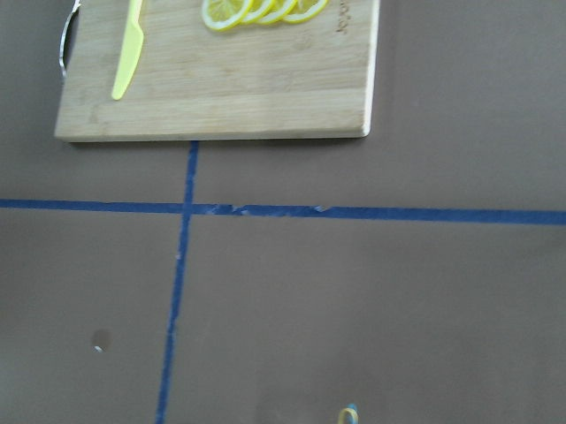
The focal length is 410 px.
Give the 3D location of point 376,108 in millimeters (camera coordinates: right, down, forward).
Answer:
(78, -87, 346)

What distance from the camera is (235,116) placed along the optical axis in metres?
0.370

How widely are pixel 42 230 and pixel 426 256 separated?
0.395 meters

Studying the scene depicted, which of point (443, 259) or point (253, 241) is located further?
point (253, 241)

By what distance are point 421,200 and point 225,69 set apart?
213 millimetres

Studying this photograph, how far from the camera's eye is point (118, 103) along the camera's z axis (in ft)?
1.368

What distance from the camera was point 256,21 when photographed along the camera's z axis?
1.227 feet

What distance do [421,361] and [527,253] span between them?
111 millimetres

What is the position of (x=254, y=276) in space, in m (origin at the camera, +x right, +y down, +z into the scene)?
(-0.026, 0.058, 0.359)

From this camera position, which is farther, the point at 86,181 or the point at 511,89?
the point at 86,181

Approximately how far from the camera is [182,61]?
0.398m

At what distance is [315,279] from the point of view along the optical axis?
342 millimetres

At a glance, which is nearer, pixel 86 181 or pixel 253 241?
pixel 253 241

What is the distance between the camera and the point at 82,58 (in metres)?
0.445

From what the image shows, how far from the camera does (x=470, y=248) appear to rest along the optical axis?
0.308 m

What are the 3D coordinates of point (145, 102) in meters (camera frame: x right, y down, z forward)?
(-0.137, -0.107, 0.406)

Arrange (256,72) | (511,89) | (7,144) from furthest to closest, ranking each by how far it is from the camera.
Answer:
(7,144) → (256,72) → (511,89)

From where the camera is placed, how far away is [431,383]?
0.303 m

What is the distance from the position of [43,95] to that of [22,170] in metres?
0.091

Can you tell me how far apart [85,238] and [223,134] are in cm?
18.6

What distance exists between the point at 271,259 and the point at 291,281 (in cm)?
2.6

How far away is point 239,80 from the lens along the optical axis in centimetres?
37.5

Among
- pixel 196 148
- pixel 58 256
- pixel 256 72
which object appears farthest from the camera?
pixel 58 256
